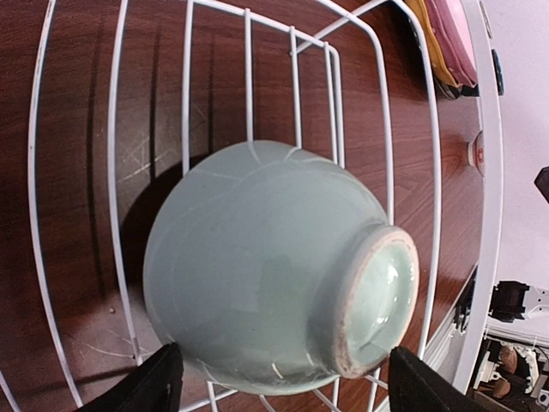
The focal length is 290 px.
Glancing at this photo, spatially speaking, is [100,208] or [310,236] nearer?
[310,236]

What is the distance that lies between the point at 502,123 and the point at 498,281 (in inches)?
17.53

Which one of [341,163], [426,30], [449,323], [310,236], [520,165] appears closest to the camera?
[310,236]

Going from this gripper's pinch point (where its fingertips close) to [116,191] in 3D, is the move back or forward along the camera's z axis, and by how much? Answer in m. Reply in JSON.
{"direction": "forward", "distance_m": 0.019}

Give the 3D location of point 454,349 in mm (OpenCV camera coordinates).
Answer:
(409, 319, 550)

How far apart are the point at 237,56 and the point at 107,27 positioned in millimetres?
73

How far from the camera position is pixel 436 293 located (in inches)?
15.32

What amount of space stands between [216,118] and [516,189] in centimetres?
77.6

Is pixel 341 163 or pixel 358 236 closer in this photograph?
pixel 358 236

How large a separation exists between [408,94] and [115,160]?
29.9 cm

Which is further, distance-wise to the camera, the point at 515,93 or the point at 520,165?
the point at 520,165

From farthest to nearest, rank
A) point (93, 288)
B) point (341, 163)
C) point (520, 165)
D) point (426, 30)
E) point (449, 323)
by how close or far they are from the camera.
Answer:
1. point (520, 165)
2. point (449, 323)
3. point (426, 30)
4. point (341, 163)
5. point (93, 288)

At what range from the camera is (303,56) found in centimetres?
17.8

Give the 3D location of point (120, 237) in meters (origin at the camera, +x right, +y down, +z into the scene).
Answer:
(-0.072, 0.010, 0.115)

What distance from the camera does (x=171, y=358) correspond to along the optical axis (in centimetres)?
8.6

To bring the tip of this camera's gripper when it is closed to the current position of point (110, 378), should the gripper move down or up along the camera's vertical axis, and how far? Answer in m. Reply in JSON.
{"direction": "down", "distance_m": 0.028}

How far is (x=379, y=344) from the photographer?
94mm

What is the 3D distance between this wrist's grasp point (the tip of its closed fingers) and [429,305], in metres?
0.098

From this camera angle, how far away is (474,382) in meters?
1.049

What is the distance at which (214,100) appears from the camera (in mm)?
139

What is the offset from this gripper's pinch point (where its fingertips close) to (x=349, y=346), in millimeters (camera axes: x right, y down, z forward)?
(19, -14, -15)

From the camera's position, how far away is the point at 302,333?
0.249 ft

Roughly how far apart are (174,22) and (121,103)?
52mm

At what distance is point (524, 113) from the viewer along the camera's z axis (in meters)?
0.509

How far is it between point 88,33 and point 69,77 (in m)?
0.023

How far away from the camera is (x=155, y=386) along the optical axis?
0.253 feet

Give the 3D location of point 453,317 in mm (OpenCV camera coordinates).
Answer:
(354, 211, 499)
